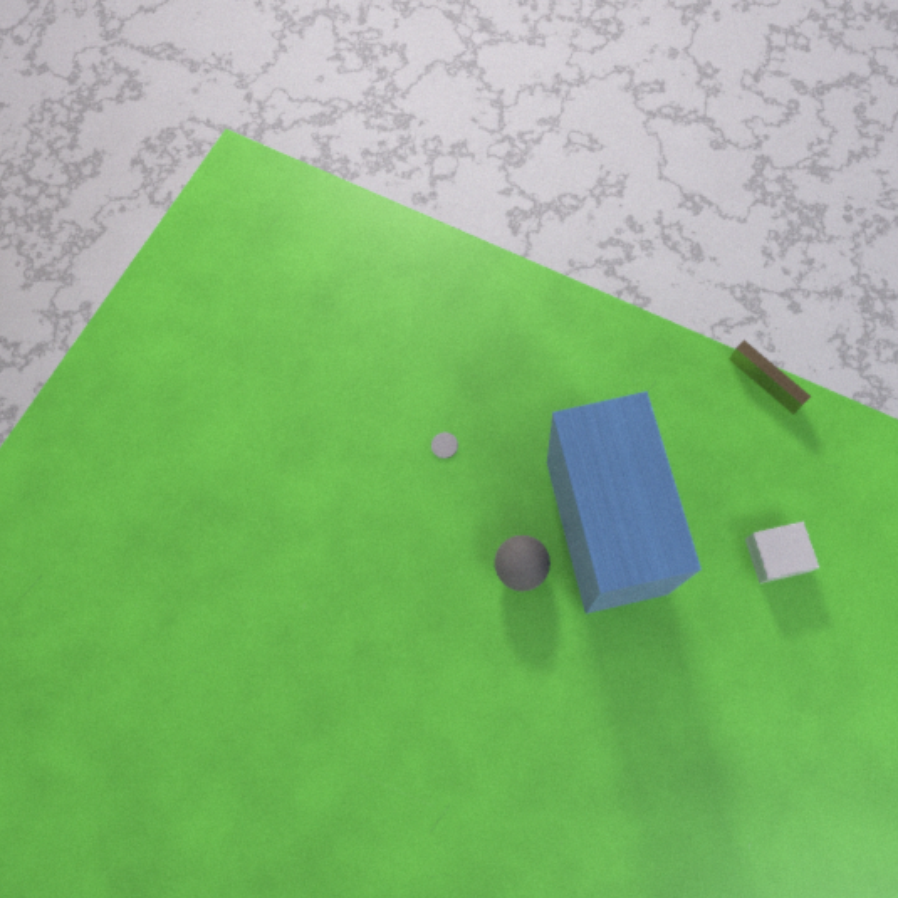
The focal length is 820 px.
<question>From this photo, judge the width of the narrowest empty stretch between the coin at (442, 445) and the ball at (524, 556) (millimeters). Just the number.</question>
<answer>89</answer>
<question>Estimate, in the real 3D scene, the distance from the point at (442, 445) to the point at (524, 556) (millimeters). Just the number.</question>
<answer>127</answer>
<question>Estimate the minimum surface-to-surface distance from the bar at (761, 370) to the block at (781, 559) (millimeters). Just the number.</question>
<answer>96</answer>
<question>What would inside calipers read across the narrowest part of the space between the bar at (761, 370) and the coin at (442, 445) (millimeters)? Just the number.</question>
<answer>240</answer>
